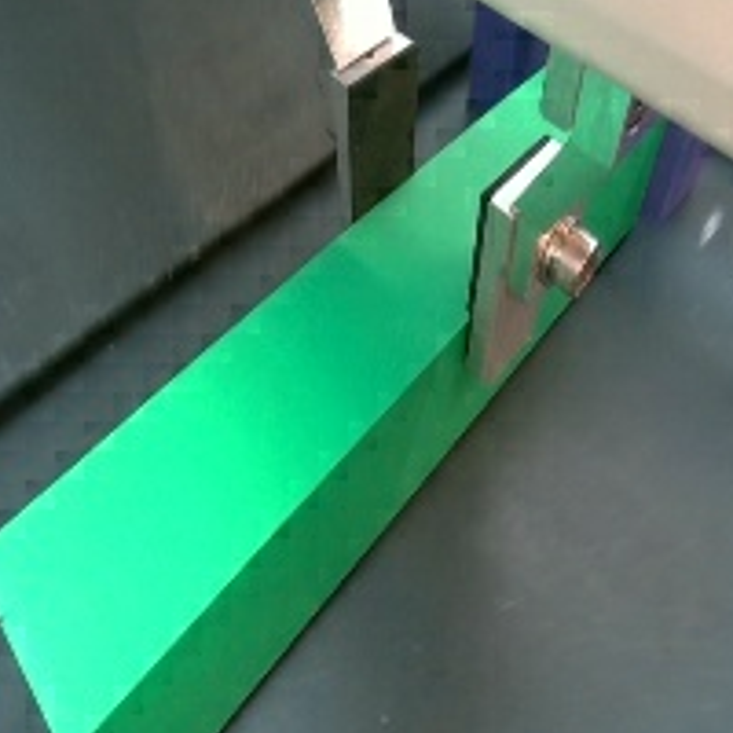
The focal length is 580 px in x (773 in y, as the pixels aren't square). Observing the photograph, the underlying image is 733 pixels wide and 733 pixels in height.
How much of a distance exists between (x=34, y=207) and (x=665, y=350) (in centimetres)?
19.4

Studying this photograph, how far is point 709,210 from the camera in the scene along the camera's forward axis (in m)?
0.213

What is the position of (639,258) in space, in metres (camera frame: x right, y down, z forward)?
(0.098, -0.029, 0.200)

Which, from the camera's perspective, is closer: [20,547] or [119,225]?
[20,547]

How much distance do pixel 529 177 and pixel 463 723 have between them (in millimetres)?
92

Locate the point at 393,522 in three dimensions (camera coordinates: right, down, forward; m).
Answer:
(0.008, 0.031, 0.152)

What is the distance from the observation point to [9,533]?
0.388ft

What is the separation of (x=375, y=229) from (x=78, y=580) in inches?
3.82

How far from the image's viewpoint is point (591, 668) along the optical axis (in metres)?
0.130

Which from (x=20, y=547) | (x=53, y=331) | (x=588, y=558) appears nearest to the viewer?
(x=20, y=547)

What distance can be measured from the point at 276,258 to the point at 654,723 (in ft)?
0.508

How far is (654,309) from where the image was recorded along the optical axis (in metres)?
0.187

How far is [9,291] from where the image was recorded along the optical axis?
0.168 meters

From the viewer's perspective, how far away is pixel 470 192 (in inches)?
6.71

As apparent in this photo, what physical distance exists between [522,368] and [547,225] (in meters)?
0.053

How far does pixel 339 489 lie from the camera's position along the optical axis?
13.2cm

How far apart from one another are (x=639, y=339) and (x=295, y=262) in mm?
118

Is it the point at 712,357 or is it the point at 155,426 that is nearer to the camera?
the point at 155,426

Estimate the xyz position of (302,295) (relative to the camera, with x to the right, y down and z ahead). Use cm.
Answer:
(-1.6, -1.4, 14.9)

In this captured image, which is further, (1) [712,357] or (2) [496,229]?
(1) [712,357]

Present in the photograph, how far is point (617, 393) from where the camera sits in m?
0.171

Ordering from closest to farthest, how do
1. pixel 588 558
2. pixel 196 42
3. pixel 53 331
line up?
1. pixel 588 558
2. pixel 53 331
3. pixel 196 42

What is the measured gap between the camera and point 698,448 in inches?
6.26
